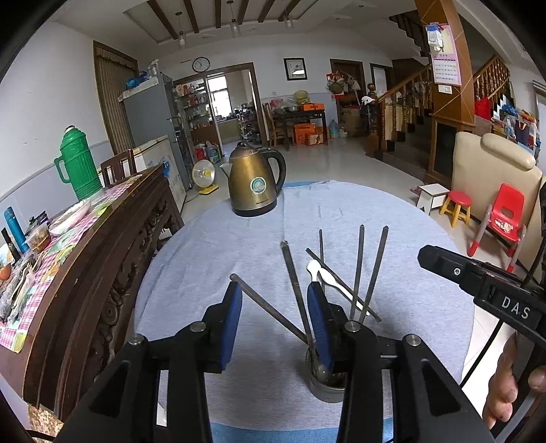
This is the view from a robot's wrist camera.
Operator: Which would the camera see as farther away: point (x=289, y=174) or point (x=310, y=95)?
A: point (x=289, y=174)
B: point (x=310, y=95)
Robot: B
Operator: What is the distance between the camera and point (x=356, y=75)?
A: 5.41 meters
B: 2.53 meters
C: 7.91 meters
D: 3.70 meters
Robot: D
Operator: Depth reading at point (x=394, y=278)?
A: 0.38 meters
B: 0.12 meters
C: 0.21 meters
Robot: A
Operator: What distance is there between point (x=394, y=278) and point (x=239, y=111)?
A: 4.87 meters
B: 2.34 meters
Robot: A
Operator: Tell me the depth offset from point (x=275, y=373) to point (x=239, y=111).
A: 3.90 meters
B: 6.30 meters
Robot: A
